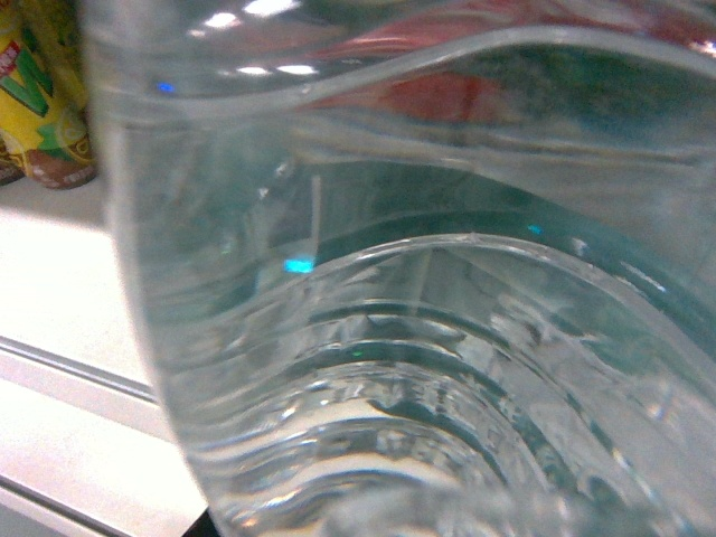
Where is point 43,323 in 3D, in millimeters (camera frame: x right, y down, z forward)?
(-223, 31, 306)

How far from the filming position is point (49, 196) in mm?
422

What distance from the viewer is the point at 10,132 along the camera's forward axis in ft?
1.185

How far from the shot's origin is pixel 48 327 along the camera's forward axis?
303 millimetres

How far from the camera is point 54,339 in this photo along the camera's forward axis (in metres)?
0.295

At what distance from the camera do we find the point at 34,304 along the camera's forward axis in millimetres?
320

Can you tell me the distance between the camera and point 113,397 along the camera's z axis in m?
0.272

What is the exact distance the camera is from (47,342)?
0.963ft

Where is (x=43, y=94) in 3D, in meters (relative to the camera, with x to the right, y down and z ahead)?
(-0.260, -0.149, 0.357)

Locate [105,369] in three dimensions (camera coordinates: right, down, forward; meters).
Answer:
(-0.162, 0.057, 0.276)

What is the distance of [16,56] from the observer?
0.331 m

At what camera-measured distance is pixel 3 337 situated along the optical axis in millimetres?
302
